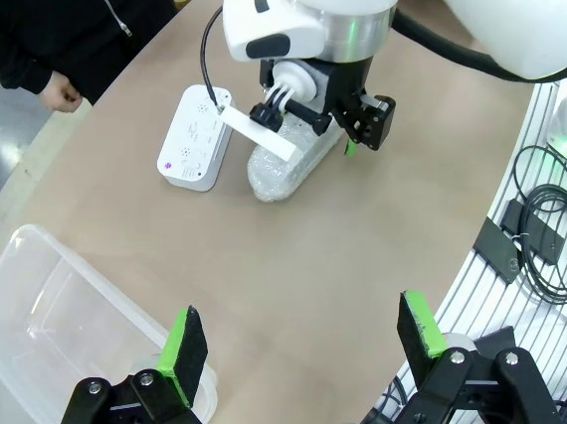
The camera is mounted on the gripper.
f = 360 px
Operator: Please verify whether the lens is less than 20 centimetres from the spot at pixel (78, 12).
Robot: No.
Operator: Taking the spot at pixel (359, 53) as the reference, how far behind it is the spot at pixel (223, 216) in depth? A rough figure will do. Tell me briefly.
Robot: About 23 centimetres further away.
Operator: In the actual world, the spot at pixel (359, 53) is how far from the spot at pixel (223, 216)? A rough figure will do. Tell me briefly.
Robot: Around 29 centimetres, point to point.
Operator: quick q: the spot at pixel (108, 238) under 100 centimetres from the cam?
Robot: Yes.
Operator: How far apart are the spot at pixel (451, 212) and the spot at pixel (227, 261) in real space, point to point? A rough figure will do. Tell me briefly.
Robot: About 30 centimetres, straight-line.
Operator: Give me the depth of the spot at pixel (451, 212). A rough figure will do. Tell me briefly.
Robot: Maybe 45 centimetres.
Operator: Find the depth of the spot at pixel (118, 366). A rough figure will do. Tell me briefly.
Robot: About 43 centimetres.
